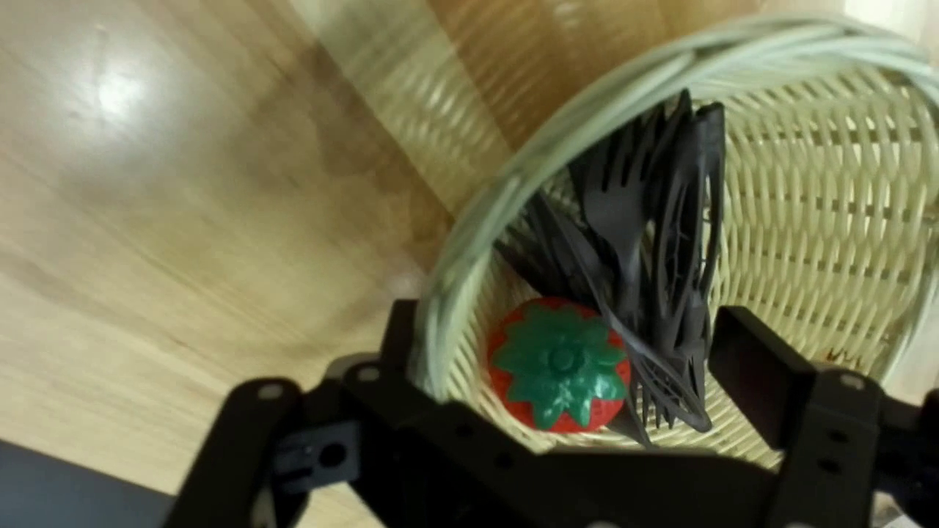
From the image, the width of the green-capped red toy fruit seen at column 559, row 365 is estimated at 44 millimeters.
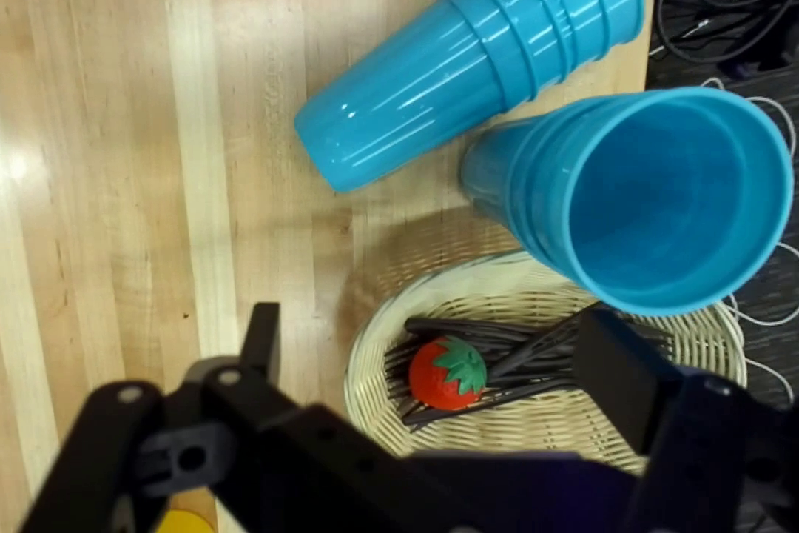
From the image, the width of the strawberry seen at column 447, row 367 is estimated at 45 millimeters.
